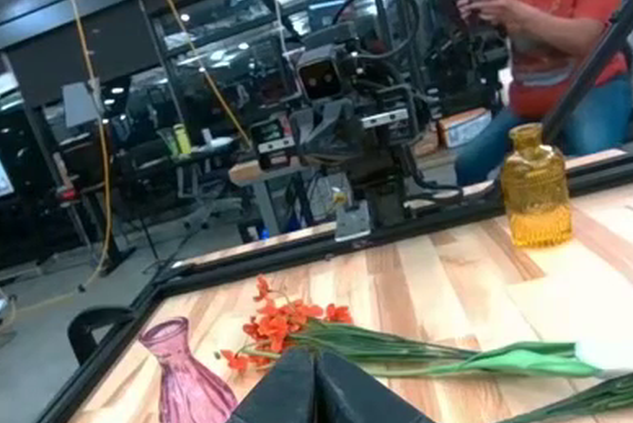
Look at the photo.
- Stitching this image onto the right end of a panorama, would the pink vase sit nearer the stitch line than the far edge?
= yes
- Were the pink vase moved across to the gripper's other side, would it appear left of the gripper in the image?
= no
